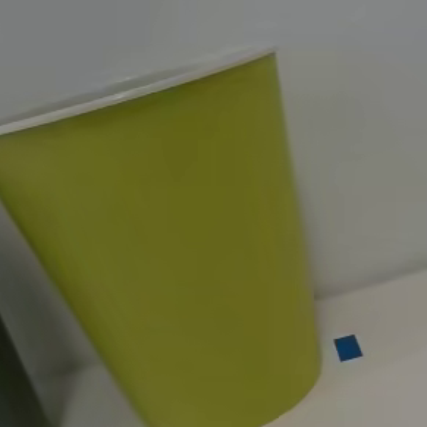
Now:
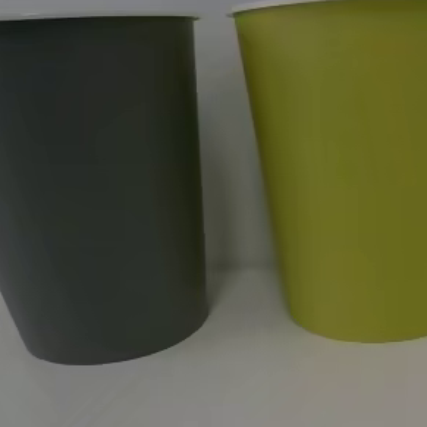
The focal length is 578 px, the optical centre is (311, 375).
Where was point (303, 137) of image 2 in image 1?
[83, 259]
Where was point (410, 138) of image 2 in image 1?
[197, 235]
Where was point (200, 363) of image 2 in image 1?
out of view
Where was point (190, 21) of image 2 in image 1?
out of view
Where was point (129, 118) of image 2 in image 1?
out of view
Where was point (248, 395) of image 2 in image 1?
out of view
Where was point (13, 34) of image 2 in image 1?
out of view
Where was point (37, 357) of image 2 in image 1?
out of view
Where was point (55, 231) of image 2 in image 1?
out of view
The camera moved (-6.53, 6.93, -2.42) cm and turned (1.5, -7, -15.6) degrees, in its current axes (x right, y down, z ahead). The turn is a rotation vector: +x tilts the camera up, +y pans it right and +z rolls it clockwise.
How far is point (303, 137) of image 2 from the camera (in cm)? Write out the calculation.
Match in image 1: (83, 259)
Lens distortion: small
With the camera's turn undone = (83, 259) rotated by (-1.5, 7, 15.6) degrees = (197, 233)
Shift in x = 197 − 303 = -106 px
Pixels from centre = 197 − 311 = -114 px
Depth = (focal length × move right − pixels from centre × move ahead) / shift = (578 × (-6.53) − (-114) × (-2.42)) / (-106) = (-3774.34 − 275.88) / (-106) = -4050.22 / (-106) = 38.2 cm
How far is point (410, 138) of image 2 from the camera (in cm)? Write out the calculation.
Match in image 1: (197, 235)
Lens distortion: small
With the camera's turn undone = (197, 235) rotated by (-1.5, 7, 15.6) degrees = (307, 237)
Shift in x = 307 − 410 = -103 px
Pixels from centre = 307 − 311 = -4 px
Depth = (focal length × move right − pixels from centre × move ahead) / shift = (578 × (-6.53) − (-4) × (-2.42)) / (-103) = (-3774.34 − 9.68) / (-103) = -3784.02 / (-103) = 36.7 cm
